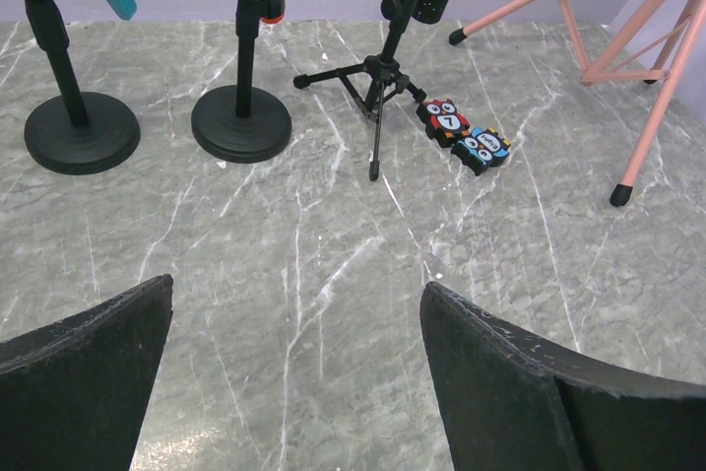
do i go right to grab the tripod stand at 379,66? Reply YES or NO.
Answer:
YES
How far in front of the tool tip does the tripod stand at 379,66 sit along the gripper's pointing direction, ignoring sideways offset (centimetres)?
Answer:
36.5
